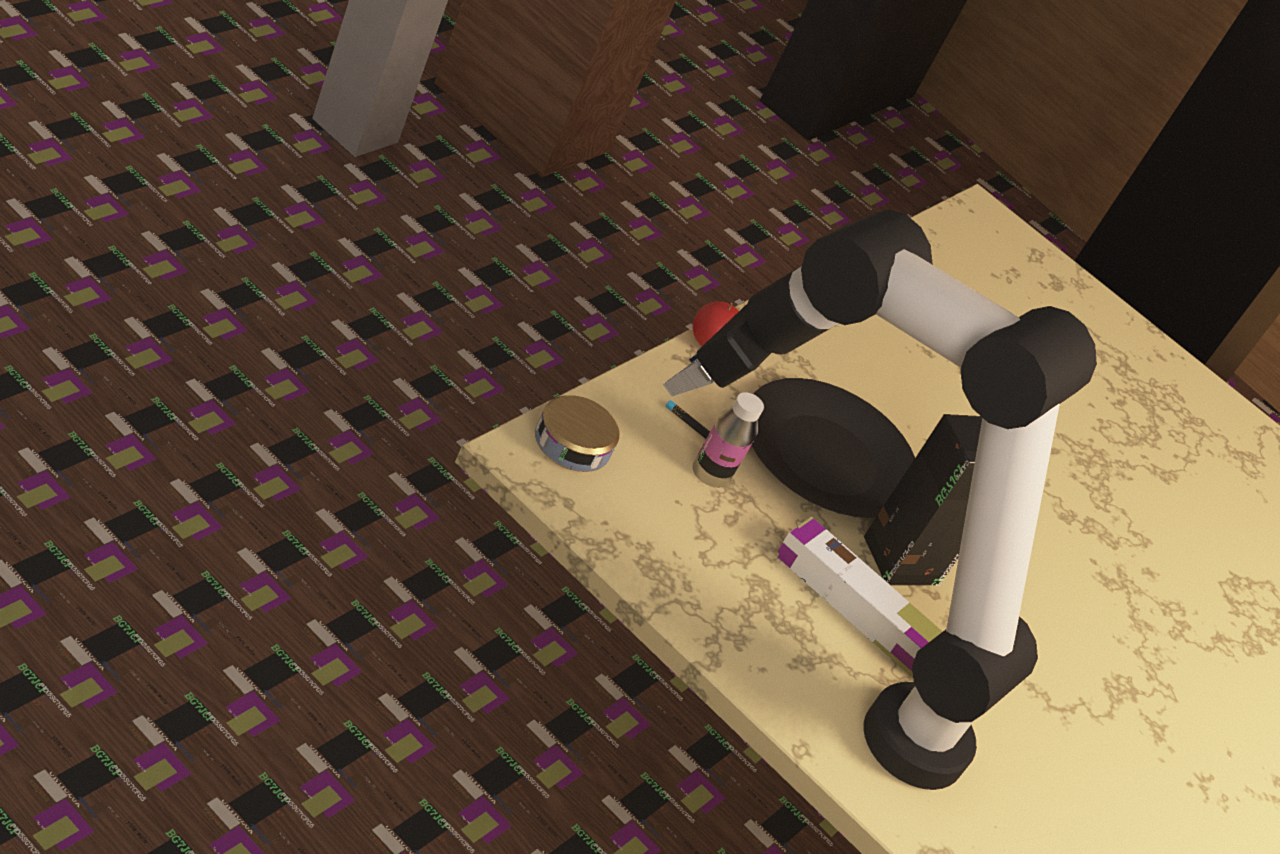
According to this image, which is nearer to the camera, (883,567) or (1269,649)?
(883,567)

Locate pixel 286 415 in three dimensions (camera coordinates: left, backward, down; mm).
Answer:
(566, -3113, -18)

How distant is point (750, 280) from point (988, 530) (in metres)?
2.14

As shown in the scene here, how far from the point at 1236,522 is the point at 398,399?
1422 mm

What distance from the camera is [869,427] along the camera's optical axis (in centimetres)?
224.1

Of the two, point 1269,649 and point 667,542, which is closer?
point 667,542

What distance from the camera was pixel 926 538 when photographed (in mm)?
2030

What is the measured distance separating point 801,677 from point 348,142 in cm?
201.3

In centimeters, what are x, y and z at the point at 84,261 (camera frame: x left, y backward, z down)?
(91.2, -319.4, -27.2)

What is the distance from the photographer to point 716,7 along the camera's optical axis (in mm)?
4571

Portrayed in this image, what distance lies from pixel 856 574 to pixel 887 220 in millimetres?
421

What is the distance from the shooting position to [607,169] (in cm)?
393.2

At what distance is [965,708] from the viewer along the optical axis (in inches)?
70.99

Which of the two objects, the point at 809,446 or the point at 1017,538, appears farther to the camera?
the point at 809,446

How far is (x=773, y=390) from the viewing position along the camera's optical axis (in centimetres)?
221.5

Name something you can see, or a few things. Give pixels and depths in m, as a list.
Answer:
- pencil (687, 419): 2.139 m
- plate (830, 446): 2.202 m

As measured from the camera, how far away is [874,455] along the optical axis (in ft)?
7.28

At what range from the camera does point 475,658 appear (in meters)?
2.90
